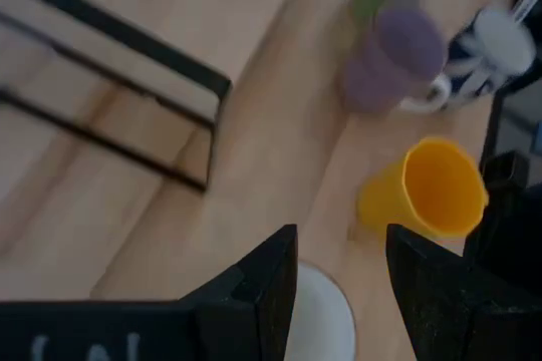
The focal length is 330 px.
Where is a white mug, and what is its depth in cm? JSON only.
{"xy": [506, 42], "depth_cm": 36.1}
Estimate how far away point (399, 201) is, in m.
0.280
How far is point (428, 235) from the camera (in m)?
0.286
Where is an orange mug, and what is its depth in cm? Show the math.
Pixel: (430, 196)
Opposite edges: (360, 188), (485, 188)
Size in pixels = 485 - 360 = 125 px
True size ~ 12.1 cm
Depth = focal length * true size / size in pixels = 330 * 12.1 / 125 = 31.9 cm
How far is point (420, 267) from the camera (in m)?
0.078
